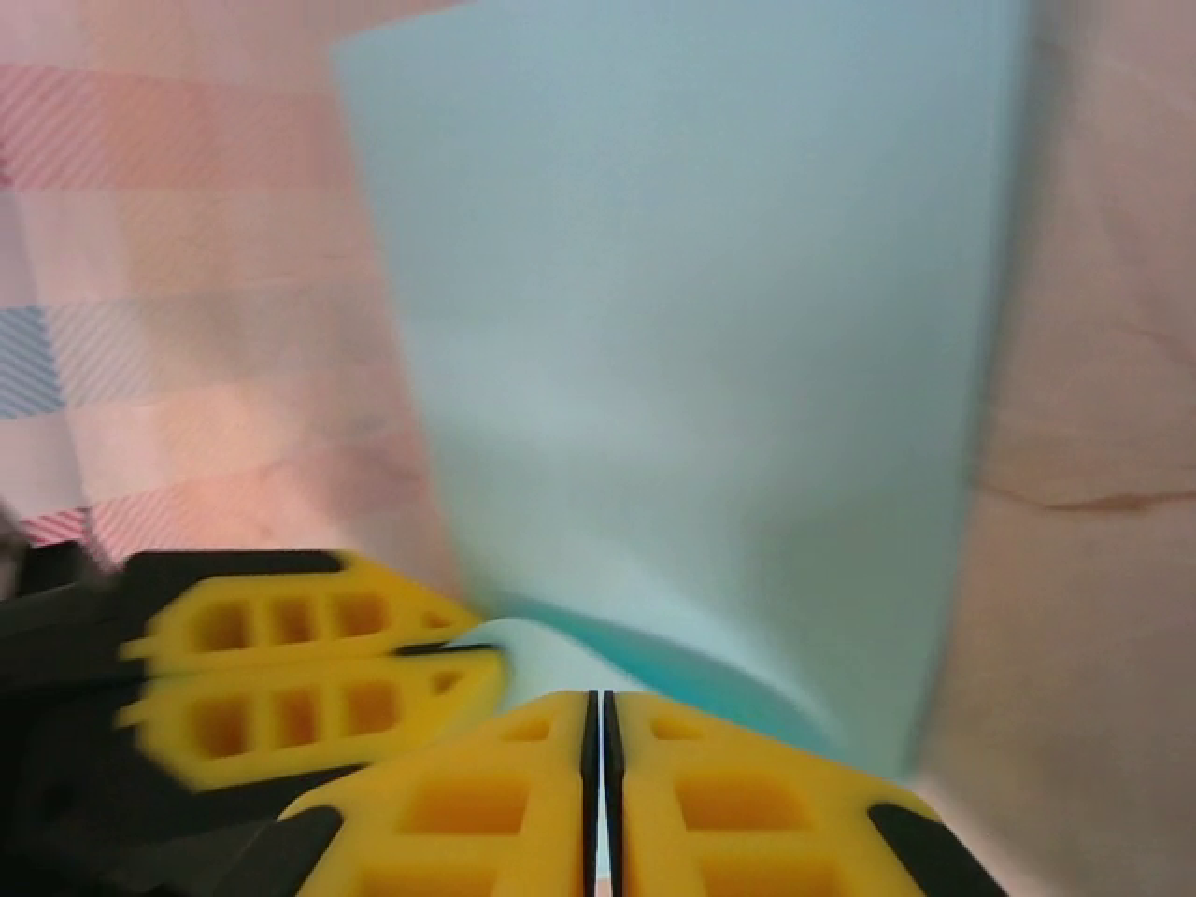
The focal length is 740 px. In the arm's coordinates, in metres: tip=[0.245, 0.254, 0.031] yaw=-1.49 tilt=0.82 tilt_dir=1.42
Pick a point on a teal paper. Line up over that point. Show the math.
Teal paper: pixel (696, 232)
Going straight down, the gripper lands at: (716, 655)
Offset right in the image ≈ -0.005 m
Offset up in the image ≈ 0.061 m
Image right, in the arm's axes = (cos(yaw), sin(yaw)) = (cos(-1.49), sin(-1.49)) = (0.081, -0.997)
Image up, in the arm's axes = (-sin(yaw), cos(yaw)) = (0.997, 0.081)
Move = offset right × image right + offset up × image up = -0.005 × (0.081, -0.997) + 0.061 × (0.997, 0.081) = (0.060, 0.010) m
Goal = tip + move = (0.245, 0.254) + (0.060, 0.010) = (0.305, 0.264) m
Distance to move = √(0.060² + 0.010²) = 0.061 m
Lined up to begin with (within 0.02 m)? 0.061 ≥ 0.02, so no
